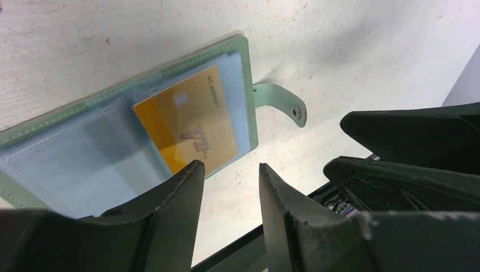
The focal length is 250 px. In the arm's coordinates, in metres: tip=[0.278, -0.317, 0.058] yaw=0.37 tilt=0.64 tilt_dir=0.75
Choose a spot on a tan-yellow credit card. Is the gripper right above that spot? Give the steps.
Tan-yellow credit card: pixel (184, 116)
Going straight down, the gripper lands at: (202, 136)
Offset right in the picture ~ -0.012 m
Offset up in the picture ~ 0.022 m
Picture right, in the arm's axes = (cos(yaw), sin(yaw)) = (cos(0.37), sin(0.37)) = (0.932, 0.362)
Picture up, in the arm's axes = (-sin(yaw), cos(yaw)) = (-0.362, 0.932)
Move = offset right * picture right + offset up * picture up = -0.012 * (0.932, 0.362) + 0.022 * (-0.362, 0.932) = (-0.019, 0.016) m
Goal = tip + move = (0.278, -0.317) + (-0.019, 0.016) = (0.259, -0.301) m
Distance to move = sqrt((-0.019)**2 + 0.016**2) = 0.025 m
Lined up (within 0.02 m)? 0.025 >= 0.02, so no
